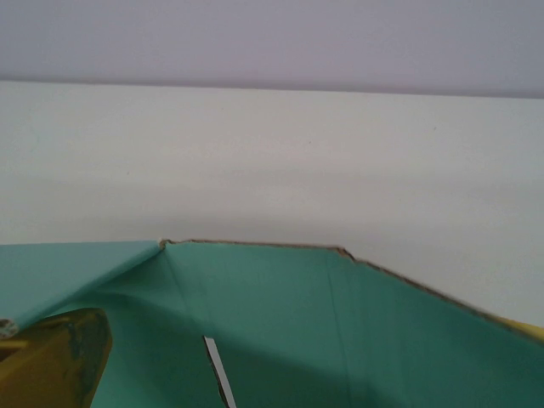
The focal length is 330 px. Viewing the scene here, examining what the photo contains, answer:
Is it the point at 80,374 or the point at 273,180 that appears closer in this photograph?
the point at 80,374

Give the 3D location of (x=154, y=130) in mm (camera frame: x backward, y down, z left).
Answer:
(-407, -90, 147)

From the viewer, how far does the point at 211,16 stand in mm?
401

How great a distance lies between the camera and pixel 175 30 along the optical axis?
42.3 cm

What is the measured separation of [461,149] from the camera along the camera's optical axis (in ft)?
1.099

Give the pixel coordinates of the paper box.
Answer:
(280,327)

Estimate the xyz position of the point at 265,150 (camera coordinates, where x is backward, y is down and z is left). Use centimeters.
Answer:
(-36.2, -5.8, 0.9)

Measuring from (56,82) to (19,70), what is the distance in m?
0.063

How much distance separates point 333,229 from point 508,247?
0.442 ft

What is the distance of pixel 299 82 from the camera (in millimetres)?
441

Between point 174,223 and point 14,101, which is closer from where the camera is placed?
point 174,223

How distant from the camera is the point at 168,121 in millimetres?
416

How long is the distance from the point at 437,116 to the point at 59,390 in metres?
0.407

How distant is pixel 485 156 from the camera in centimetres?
32.4

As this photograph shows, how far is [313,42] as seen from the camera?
1.315 ft

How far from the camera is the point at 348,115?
1.286 feet

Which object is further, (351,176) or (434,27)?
(434,27)

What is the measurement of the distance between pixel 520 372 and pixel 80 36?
56.9 centimetres
